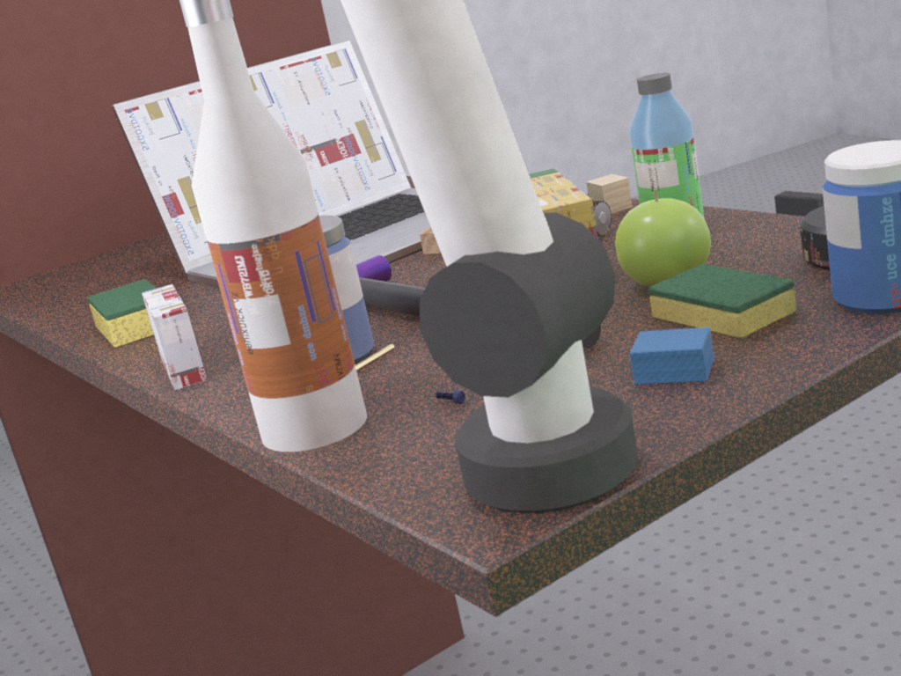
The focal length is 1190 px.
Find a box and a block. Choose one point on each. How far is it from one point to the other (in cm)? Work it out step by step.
Box: at (174, 337), depth: about 96.0 cm
Block: at (672, 356), depth: about 78.3 cm
Difference in the image plane: about 37.0 cm
Depth difference = 96.0 - 78.3 = 17.7 cm
Distance = sqrt(difference in the image plane^2 + depth difference^2) = sqrt(37.0^2 + 17.7^2) = 41.0 cm
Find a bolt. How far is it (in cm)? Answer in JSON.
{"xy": [455, 396], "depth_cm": 82.4}
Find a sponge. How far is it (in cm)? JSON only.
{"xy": [122, 313], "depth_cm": 111.0}
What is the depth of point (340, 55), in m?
1.447
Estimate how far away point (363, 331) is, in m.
0.944
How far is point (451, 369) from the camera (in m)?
0.658
